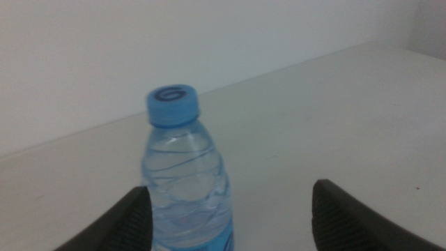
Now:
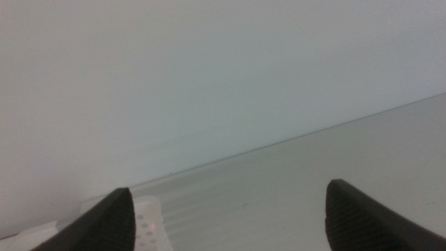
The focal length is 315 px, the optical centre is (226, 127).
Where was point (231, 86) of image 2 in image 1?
[17, 31]
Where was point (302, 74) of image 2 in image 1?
[120, 29]
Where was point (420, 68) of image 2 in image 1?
[251, 41]
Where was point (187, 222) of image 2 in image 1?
out of view
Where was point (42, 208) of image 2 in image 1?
out of view
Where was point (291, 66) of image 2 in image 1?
[103, 15]
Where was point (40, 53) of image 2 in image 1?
out of view
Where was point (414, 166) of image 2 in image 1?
[249, 129]
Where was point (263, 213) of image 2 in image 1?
[60, 199]
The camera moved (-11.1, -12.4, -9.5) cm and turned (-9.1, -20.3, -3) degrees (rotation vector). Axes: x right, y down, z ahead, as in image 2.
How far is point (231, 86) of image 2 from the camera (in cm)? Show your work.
Match in image 1: (17, 31)
Lens distortion: small
With the camera's turn undone = (17, 31) rotated by (9.1, 20.3, 3) degrees = (150, -15)
Parallax in y = -15 − 86 = -101 px
Pixels from centre = -15 − 127 = -142 px
Depth = (focal length × move down − pixels from centre × move ahead) / parallax = (315 × (-12.4) − (-142) × (-9.5)) / (-101) = (-3906 − 1349) / (-101) = -5255 / (-101) = 52.0 cm
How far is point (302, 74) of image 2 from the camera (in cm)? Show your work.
Match in image 1: (120, 29)
Lens distortion: small
With the camera's turn undone = (120, 29) rotated by (9.1, 20.3, 3) degrees = (239, -25)
Parallax in y = -25 − 74 = -99 px
Pixels from centre = -25 − 127 = -152 px
Depth = (focal length × move down − pixels from centre × move ahead) / parallax = (315 × (-12.4) − (-152) × (-9.5)) / (-99) = (-3906 − 1444) / (-99) = -5350 / (-99) = 54.0 cm
